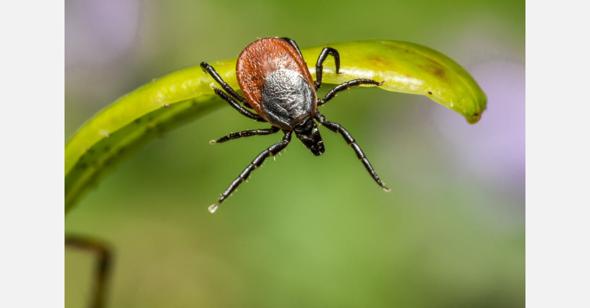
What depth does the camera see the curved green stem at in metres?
About 0.014 m.
